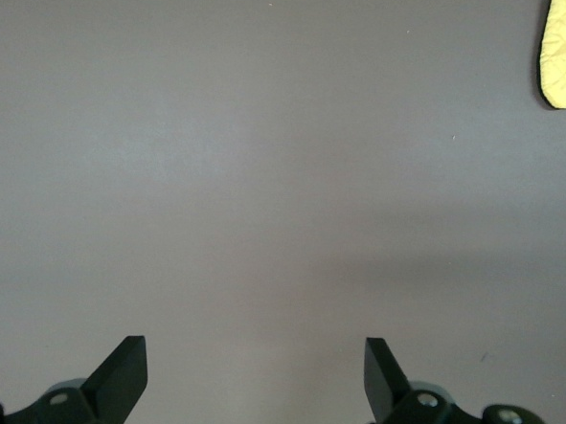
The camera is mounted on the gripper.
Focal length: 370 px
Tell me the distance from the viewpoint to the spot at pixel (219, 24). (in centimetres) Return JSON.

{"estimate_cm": 58.5}

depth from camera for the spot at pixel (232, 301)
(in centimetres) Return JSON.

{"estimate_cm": 62.7}

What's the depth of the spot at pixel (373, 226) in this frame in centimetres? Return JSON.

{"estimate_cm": 61.2}

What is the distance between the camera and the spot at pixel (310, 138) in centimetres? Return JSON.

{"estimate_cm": 59.3}

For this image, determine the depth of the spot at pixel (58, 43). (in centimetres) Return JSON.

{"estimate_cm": 59.0}

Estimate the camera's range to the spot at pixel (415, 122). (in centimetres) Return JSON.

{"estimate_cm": 59.6}

